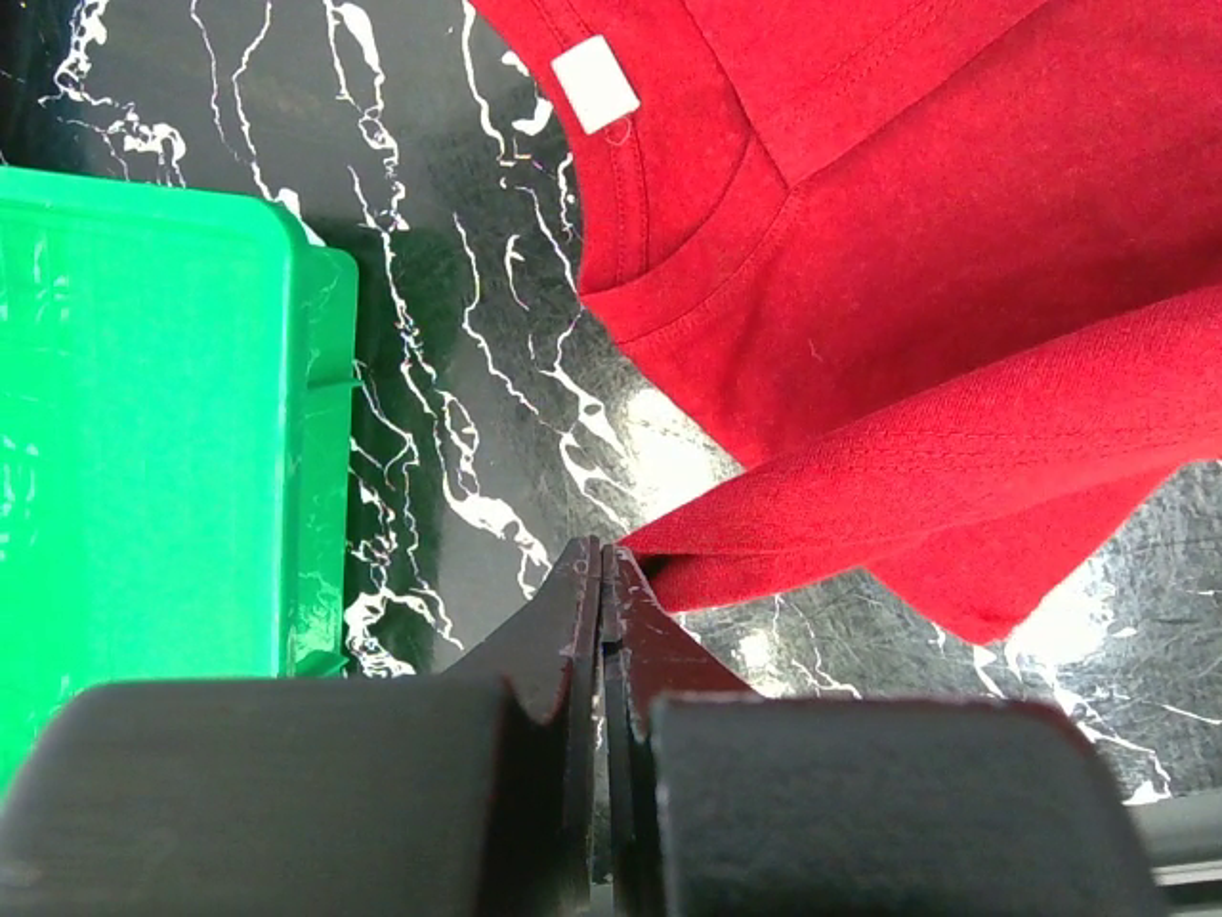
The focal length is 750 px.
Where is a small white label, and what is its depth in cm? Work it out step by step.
Pixel: (592, 77)
Opposite edges: (575, 48), (614, 120)
Span in pixels = √((614 − 575)² + (120 − 48)²) = 82 px
Physical span ≈ 2.7 cm
Depth = focal length × physical span ÷ span in pixels = 750 × 2.7 ÷ 82 = 24.7 cm
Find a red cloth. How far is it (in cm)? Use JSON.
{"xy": [905, 239], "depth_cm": 23.8}
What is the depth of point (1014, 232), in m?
0.230
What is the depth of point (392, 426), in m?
0.309
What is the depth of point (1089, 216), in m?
0.224
